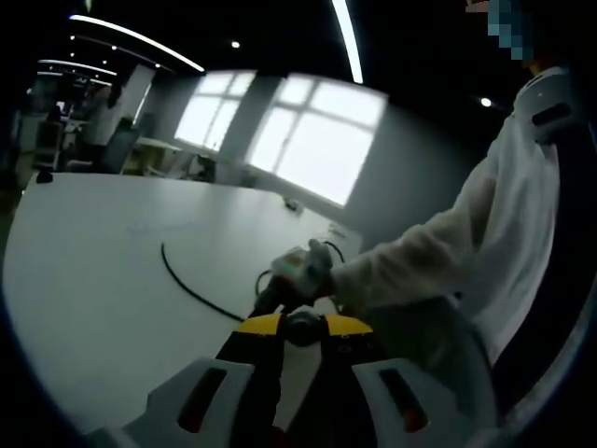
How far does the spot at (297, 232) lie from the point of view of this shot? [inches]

44.6

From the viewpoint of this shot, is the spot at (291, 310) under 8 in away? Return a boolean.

False

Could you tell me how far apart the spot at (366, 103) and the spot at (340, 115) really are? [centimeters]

42.6

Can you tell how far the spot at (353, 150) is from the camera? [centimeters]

242.9

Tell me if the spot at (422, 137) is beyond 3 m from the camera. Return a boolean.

False

